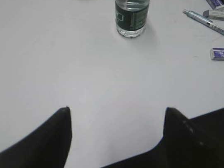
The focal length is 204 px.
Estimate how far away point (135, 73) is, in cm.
36.7
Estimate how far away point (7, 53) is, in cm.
39.3
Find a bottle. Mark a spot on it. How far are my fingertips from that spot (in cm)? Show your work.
Where the fingertips would meet: pixel (116, 120), depth ~ 12.0 cm
Bottle: pixel (133, 10), depth ~ 32.9 cm
Forward = object depth - fingertip depth = 32.9 - 12.0 = 20.9 cm
Right of the fingertips ~ 3.1 cm
Down from the fingertips ~ -12.2 cm
Distance = sqrt(forward**2 + right**2 + down**2) = sqrt(20.9**2 + 3.1**2 + (-12.2)**2) = 24.4 cm
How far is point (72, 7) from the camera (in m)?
0.442
